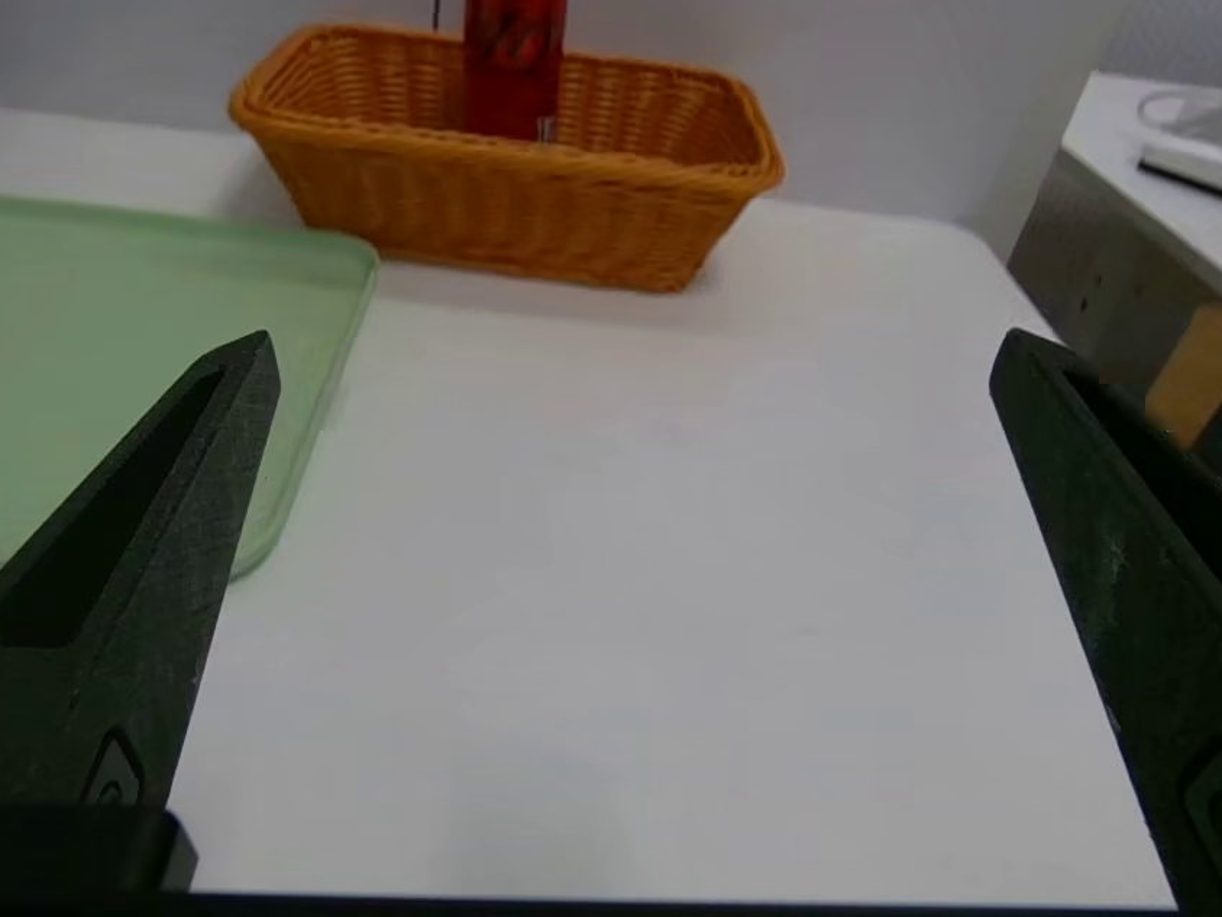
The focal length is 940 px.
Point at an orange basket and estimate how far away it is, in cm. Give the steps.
Position in the image: (604, 209)
Endpoints: (237, 122), (762, 192)
Apparent span = √((762 − 237)² + (192 − 122)²) = 530 px
True span ≈ 26.4 cm
Depth = focal length × true span / apparent span = 940 × 26.4 / 530 = 46.8 cm
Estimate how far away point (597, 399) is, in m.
0.451
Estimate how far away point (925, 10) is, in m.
0.606
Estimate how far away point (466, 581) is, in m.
0.346
